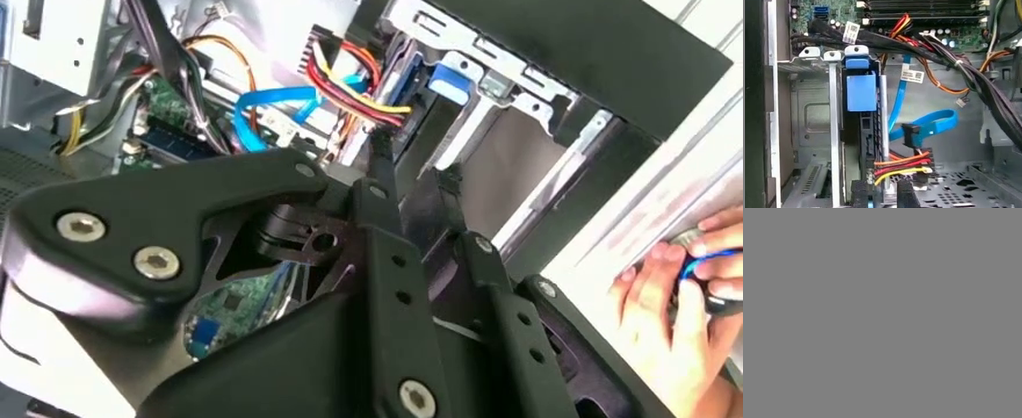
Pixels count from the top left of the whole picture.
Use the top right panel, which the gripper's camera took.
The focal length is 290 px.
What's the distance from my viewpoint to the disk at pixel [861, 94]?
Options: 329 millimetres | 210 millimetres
210 millimetres
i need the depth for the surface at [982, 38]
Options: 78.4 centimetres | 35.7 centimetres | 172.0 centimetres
35.7 centimetres
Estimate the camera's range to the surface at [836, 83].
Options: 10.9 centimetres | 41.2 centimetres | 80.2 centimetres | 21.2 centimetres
21.2 centimetres
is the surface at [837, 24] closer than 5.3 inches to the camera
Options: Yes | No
No
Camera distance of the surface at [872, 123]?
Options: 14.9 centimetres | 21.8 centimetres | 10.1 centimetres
21.8 centimetres
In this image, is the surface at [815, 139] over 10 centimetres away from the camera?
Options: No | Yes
Yes
